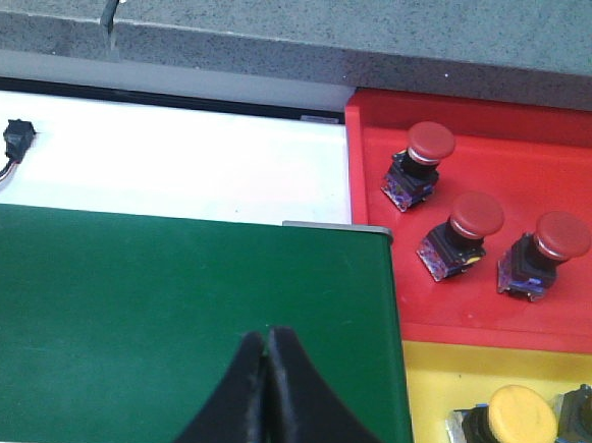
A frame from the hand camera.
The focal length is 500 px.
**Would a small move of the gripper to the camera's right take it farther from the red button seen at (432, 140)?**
no

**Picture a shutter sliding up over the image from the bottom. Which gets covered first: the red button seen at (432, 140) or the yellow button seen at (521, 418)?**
the yellow button

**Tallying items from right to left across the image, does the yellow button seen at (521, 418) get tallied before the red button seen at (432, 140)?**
yes

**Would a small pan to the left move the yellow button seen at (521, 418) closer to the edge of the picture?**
yes

